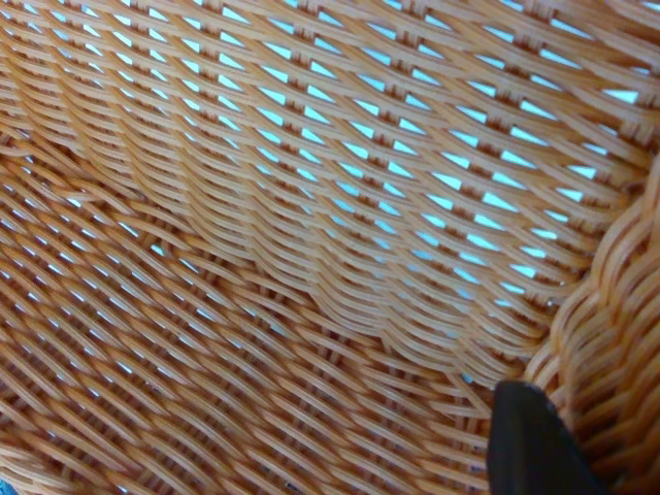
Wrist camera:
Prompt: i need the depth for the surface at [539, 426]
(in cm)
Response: roughly 10.3cm

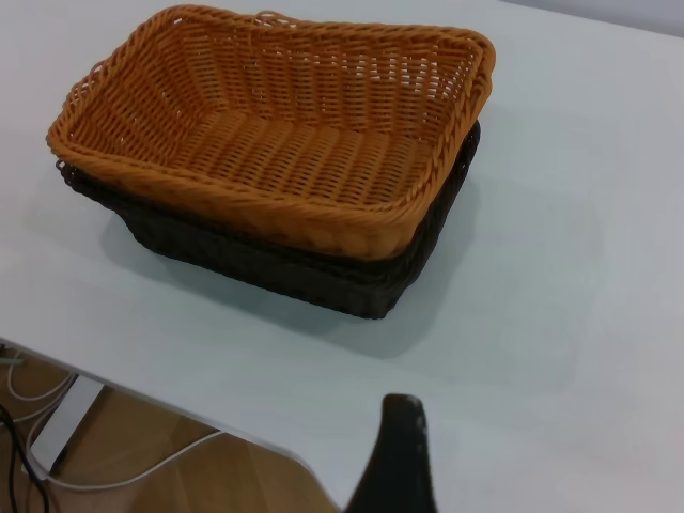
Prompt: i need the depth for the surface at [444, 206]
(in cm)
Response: roughly 46.5cm

